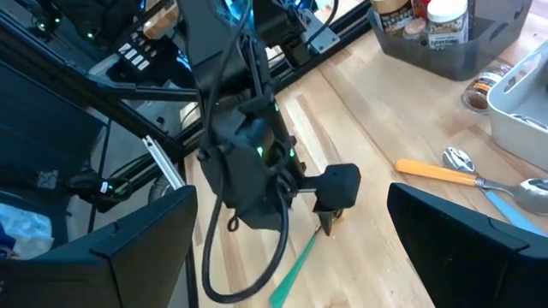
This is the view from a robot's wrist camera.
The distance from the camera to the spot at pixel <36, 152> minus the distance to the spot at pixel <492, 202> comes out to 87.5 inches.
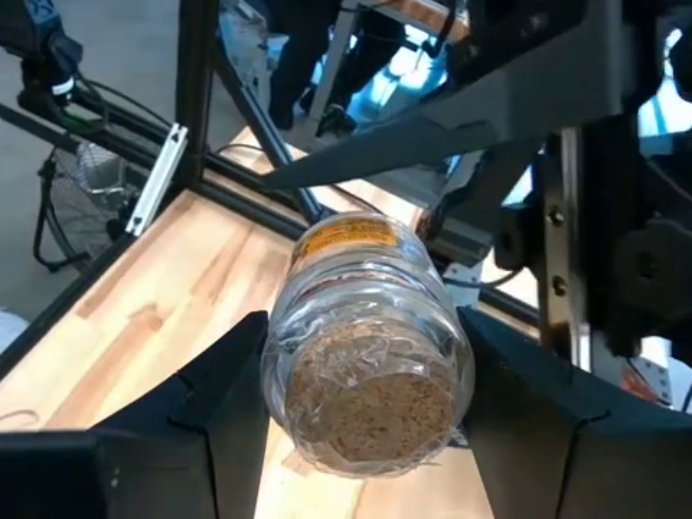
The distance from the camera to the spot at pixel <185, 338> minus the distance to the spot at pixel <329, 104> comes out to -48.4 inches.
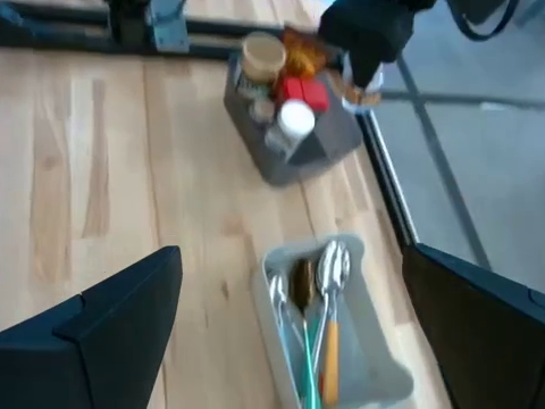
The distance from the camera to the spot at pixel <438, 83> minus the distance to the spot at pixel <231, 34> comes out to 61.2 inches.
